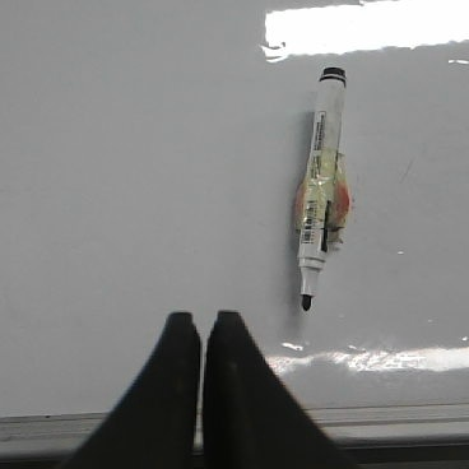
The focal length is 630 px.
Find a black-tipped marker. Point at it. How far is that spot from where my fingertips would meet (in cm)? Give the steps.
Where the fingertips would meet: pixel (202, 357), depth ≈ 11.6 cm
Black-tipped marker: pixel (321, 189), depth ≈ 33.8 cm
Forward = object depth − fingertip depth = 33.8 − 11.6 = 22.2 cm
Right of the fingertips ≈ 6.3 cm
Down from the fingertips ≈ -2.7 cm
Straight-line distance = √(forward² + right² + down²) = √(22.2² + 6.3² + (-2.7)²) = 23.2 cm
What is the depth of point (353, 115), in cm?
37.7
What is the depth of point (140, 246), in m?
0.351
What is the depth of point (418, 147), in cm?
36.8
